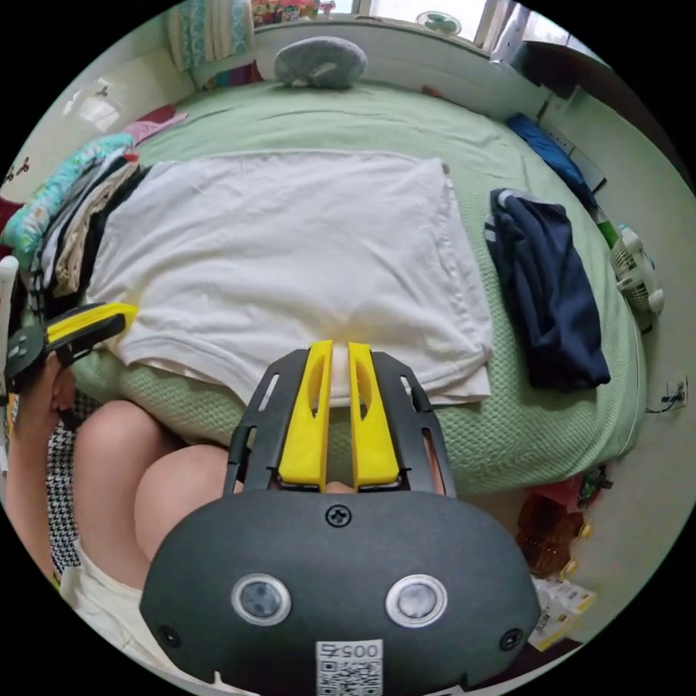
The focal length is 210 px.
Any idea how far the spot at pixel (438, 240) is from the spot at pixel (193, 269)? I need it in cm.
Approx. 27.6cm.
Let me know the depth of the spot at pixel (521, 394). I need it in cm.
Approx. 18.2cm.
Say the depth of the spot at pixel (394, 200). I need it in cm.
Approx. 23.1cm.
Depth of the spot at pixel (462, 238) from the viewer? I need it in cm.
Approx. 21.3cm.
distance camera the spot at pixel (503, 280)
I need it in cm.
Approx. 20.2cm.
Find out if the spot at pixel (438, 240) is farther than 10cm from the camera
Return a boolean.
True
